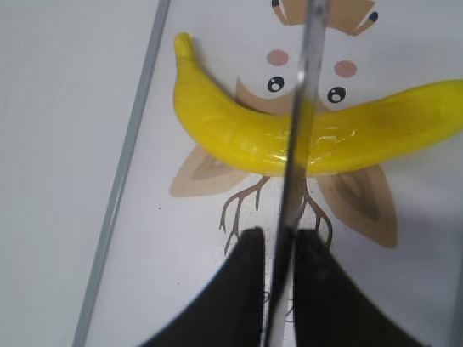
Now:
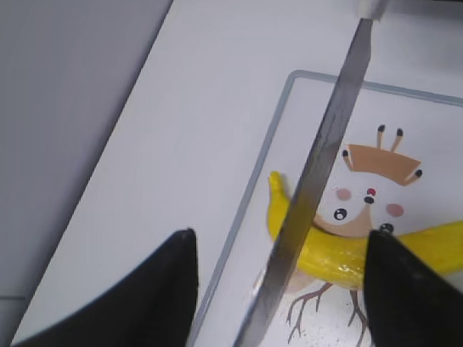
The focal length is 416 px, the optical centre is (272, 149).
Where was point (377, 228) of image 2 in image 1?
[324, 95]
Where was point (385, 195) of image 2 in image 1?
[331, 51]
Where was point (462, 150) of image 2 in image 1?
out of view
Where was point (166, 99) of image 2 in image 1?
out of view
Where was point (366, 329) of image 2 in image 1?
[322, 220]
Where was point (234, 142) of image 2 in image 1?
[117, 4]
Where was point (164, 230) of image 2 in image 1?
[37, 136]
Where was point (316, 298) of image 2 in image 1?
[254, 193]
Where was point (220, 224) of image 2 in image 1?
[115, 119]
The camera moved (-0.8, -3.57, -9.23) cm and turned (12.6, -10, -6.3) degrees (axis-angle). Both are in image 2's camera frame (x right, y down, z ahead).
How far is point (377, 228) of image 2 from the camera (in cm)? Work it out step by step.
In image 1: (324, 95)
Lens distortion: small
With the camera's turn undone = (324, 95) rotated by (-12.6, 10, 6.3) degrees = (401, 197)
Disparity in y = 197 − 228 = -31 px
Pixels from centre = 197 − 149 = 48 px
Depth = (focal length × move down − pixels from centre × move ahead) / disparity = (416 × (-3.57) − 48 × (-9.23)) / (-31) = (-1485.12 − (-443.04)) / (-31) = -1042.08 / (-31) = 33.6 cm
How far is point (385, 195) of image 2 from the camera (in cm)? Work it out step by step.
In image 1: (331, 51)
Lens distortion: small
With the camera's turn undone = (331, 51) rotated by (-12.6, 10, 6.3) degrees = (411, 153)
Disparity in y = 153 − 195 = -42 px
Pixels from centre = 153 − 149 = 4 px
Depth = (focal length × move down − pixels from centre × move ahead) / disparity = (416 × (-3.57) − 4 × (-9.23)) / (-42) = (-1485.12 − (-36.92)) / (-42) = -1448.2 / (-42) = 34.5 cm
